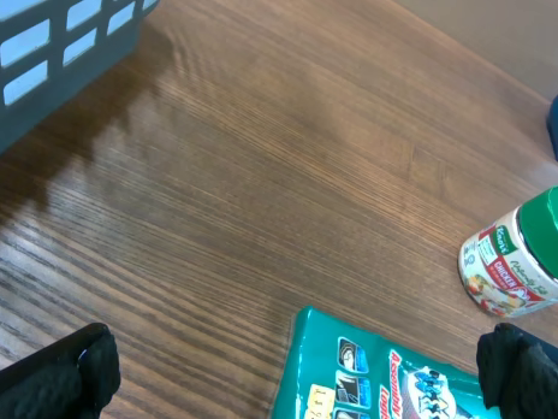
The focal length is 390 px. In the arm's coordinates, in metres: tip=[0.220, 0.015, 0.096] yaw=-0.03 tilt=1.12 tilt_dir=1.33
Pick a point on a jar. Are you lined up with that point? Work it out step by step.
Jar: pixel (547, 253)
Spot straight below the gripper: (204, 407)
Error right in the picture ~ 0.180 m
Error up in the picture ~ 0.085 m
Picture right, in the arm's axes = (cos(yaw), sin(yaw)) = (cos(-0.03), sin(-0.03)) = (1.000, -0.030)
Picture up, in the arm's axes = (-sin(yaw), cos(yaw)) = (0.030, 1.000)
Move = error right * picture right + error up * picture up = 0.180 * (1.000, -0.030) + 0.085 * (0.030, 1.000) = (0.183, 0.080) m
Goal = tip + move = (0.220, 0.015) + (0.183, 0.080) = (0.403, 0.095) m
Length of the move = sqrt(0.183**2 + 0.080**2) = 0.200 m
Lined up (within 0.02 m)? 0.200 >= 0.02, so no
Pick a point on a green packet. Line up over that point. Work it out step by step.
Green packet: pixel (357, 378)
Spot straight below the gripper: (204, 407)
Error right in the picture ~ 0.071 m
Error up in the picture ~ 0.015 m
Picture right, in the arm's axes = (cos(yaw), sin(yaw)) = (cos(-0.03), sin(-0.03)) = (1.000, -0.030)
Picture up, in the arm's axes = (-sin(yaw), cos(yaw)) = (0.030, 1.000)
Move = error right * picture right + error up * picture up = 0.071 * (1.000, -0.030) + 0.015 * (0.030, 1.000) = (0.071, 0.013) m
Goal = tip + move = (0.220, 0.015) + (0.071, 0.013) = (0.291, 0.028) m
Length of the move = sqrt(0.071**2 + 0.013**2) = 0.072 m
Lined up already (within 0.02 m)? 0.072 >= 0.02, so no
